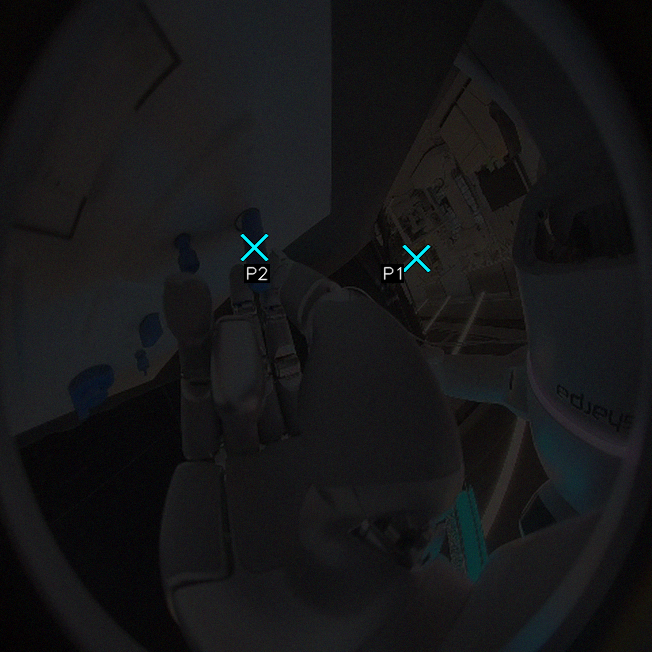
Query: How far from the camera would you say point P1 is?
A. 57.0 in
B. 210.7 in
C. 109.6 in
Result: C
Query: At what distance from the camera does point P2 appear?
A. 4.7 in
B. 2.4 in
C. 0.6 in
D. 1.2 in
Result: A
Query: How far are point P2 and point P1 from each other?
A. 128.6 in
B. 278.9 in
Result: A
